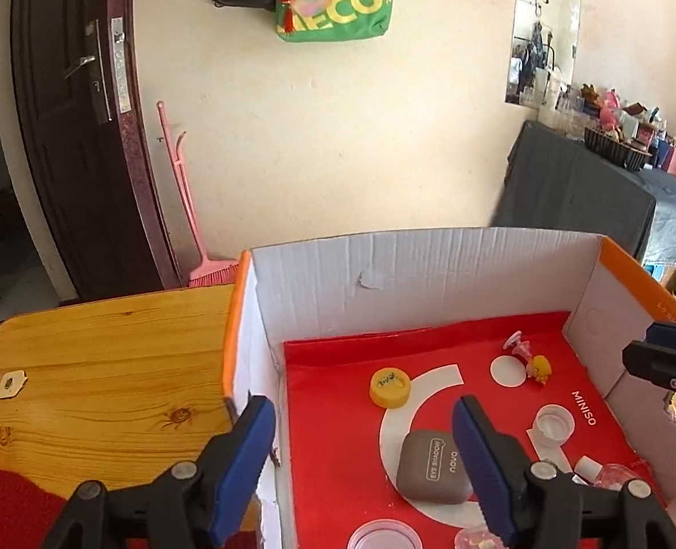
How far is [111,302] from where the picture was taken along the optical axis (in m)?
0.359

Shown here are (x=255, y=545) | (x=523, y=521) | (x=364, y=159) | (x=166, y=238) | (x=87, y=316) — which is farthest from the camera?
(x=364, y=159)

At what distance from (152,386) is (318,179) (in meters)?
1.027

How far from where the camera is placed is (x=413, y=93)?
1041 millimetres

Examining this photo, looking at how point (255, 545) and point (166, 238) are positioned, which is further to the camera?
point (166, 238)

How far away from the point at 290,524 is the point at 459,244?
21.3 cm

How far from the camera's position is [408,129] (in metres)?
1.114

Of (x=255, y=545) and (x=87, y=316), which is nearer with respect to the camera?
(x=255, y=545)

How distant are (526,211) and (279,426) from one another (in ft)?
3.782

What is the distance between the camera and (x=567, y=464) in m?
0.180

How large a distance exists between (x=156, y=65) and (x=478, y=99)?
1.086 metres

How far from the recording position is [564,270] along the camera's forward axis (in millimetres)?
246

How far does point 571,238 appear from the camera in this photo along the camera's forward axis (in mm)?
231

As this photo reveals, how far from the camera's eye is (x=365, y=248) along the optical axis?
226 mm

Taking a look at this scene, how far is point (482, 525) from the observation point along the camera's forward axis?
15.2 cm

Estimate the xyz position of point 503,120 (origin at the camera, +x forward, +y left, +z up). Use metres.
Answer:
(1.108, -0.593, 0.585)

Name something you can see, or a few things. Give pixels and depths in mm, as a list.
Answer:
- wooden table [93,366]: 278 mm
- cardboard box [419,270]: 239 mm

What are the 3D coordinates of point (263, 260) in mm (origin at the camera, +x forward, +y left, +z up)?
(215, 46, 9)
